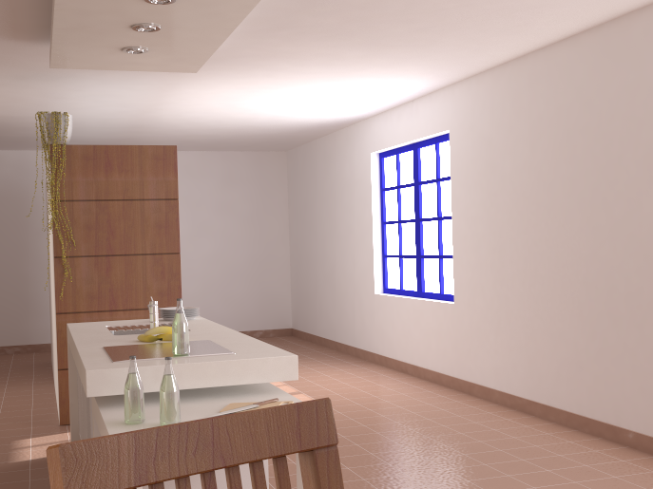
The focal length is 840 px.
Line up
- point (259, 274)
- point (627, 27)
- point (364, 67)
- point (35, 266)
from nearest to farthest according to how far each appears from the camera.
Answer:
1. point (627, 27)
2. point (364, 67)
3. point (35, 266)
4. point (259, 274)

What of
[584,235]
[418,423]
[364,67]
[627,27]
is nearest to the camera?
[627,27]

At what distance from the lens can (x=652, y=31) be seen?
4.68 meters

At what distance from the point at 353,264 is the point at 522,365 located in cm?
339

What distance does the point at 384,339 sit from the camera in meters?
8.38

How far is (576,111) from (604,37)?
1.61 ft

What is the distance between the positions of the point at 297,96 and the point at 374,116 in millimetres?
1459

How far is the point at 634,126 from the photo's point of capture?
15.9 ft

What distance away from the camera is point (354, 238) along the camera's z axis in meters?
9.10

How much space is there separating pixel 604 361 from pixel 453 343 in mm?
1945

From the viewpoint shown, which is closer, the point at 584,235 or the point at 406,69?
the point at 584,235

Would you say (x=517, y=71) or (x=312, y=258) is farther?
(x=312, y=258)

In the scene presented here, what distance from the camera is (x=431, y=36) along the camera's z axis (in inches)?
206

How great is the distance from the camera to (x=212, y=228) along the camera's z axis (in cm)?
1107

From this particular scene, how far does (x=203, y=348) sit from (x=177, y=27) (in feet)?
5.56

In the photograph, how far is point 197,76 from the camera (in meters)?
6.19

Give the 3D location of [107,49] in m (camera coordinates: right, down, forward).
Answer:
(-1.22, -1.09, 4.69)

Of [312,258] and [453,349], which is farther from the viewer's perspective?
[312,258]

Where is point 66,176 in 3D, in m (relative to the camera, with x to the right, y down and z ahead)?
(-1.85, -0.49, 5.96)

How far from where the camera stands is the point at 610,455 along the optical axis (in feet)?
15.6

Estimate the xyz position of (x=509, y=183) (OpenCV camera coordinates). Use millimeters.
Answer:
(1318, -437, 6102)

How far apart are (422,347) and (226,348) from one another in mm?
4188

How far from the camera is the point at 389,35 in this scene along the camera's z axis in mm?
5171
